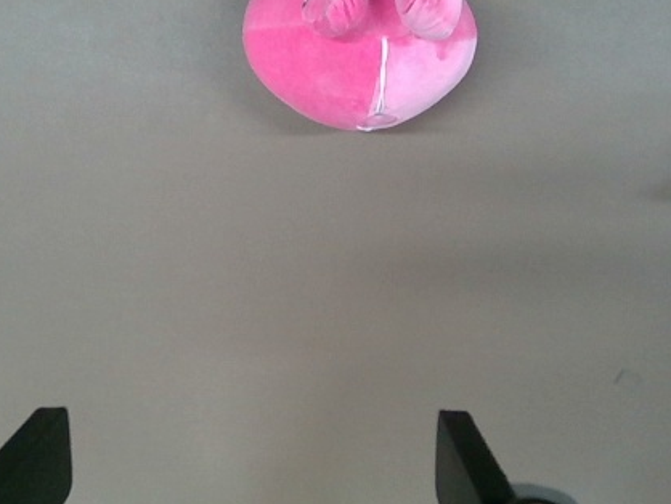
viewer distance to the pink toy @ x=352, y=61	45.6 centimetres
the point at x=317, y=132 vs the point at x=212, y=487 nearer	the point at x=317, y=132
depth of the point at x=655, y=170	62.3 centimetres
the point at x=413, y=150 range from camera	61.1 centimetres
camera depth of the point at x=137, y=60	57.9 centimetres
the point at x=498, y=251 camera range	63.9 centimetres
estimated depth of the point at x=334, y=280	64.2 centimetres
3D distance between the point at x=334, y=280 and the point at x=655, y=170	33.2 centimetres
